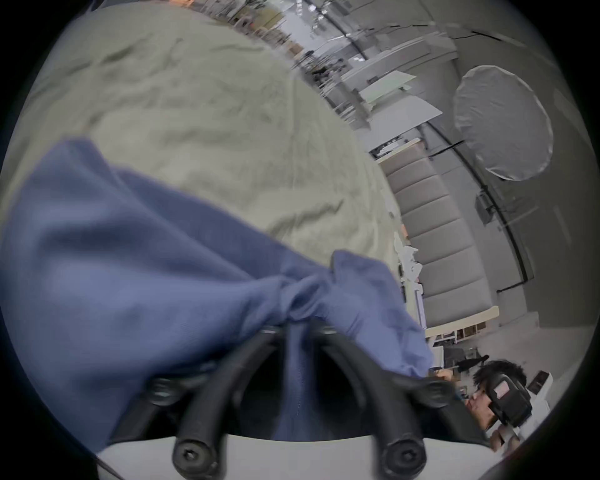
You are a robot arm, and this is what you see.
What depth does the camera see the spot at pixel <210, 233> at? A rough figure will do.
10 cm
Checking: how far is the spot at pixel <238, 299> from my camera right now? A rough figure will do.
9 cm
Can you tell if the spot at pixel <273, 97> is more than 50 cm away from the camera? Yes or no?
no
From where the camera sits, does the spot at pixel <258, 344> lie nearer than the spot at pixel <297, 203>? Yes or no?
yes
